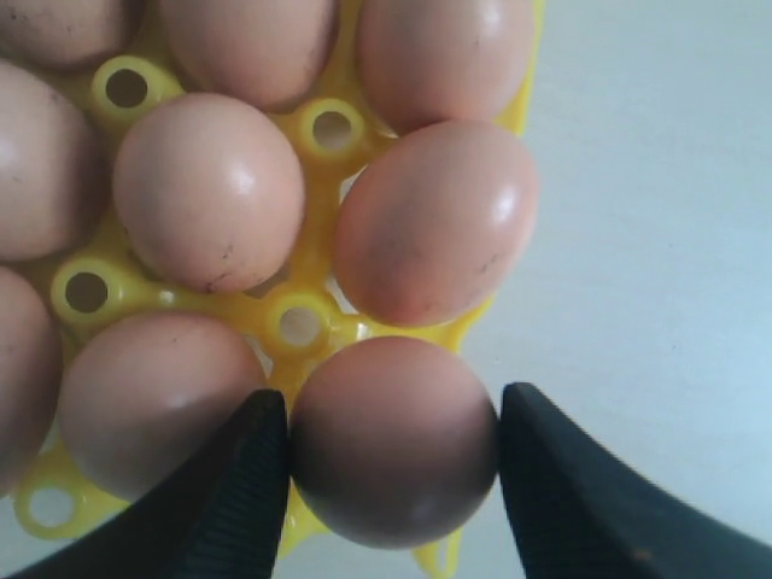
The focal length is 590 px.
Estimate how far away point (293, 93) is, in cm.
14.1
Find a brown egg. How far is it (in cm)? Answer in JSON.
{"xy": [438, 217], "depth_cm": 12.4}
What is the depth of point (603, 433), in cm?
19.5
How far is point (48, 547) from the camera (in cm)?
17.5
